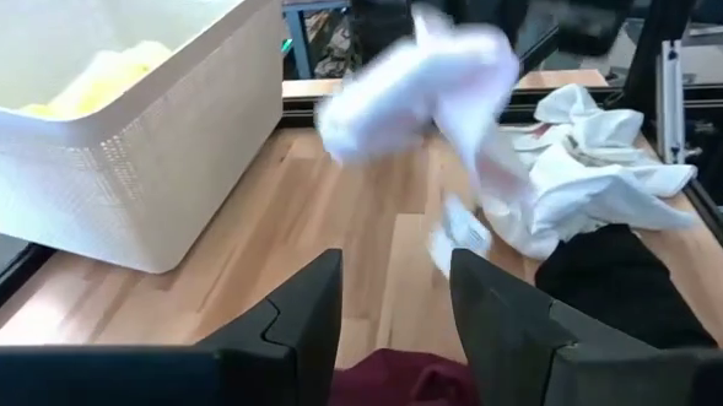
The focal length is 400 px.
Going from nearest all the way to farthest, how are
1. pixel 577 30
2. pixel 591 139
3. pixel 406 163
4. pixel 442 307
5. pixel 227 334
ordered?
pixel 227 334 < pixel 577 30 < pixel 442 307 < pixel 591 139 < pixel 406 163

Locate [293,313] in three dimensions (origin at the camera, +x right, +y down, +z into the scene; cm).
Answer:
(-1.2, 1.9, 6.8)

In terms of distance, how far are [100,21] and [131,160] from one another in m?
0.401

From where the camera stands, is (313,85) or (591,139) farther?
(313,85)

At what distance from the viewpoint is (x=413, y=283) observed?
0.389 metres

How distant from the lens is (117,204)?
1.101ft

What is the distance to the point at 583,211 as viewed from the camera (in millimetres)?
374

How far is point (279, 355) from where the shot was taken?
0.054 metres

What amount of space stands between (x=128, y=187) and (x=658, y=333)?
418 millimetres

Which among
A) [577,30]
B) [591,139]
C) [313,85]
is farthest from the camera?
[313,85]

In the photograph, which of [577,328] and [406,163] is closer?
[577,328]

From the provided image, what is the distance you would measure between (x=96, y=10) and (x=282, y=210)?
0.411 metres

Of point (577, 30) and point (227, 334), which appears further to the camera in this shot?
point (577, 30)

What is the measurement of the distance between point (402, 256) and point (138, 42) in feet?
1.760

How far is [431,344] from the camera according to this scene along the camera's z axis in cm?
33.9

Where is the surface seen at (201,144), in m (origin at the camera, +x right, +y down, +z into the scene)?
(-0.168, -0.062, 0.418)

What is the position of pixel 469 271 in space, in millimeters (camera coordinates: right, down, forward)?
(24, 15, 89)

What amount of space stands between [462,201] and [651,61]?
0.315 m

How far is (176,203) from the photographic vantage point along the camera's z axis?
0.401 m

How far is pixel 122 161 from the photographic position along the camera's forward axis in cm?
31.1

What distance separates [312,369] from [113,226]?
1.208ft

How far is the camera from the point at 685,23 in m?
0.475

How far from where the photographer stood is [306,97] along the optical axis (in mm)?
702
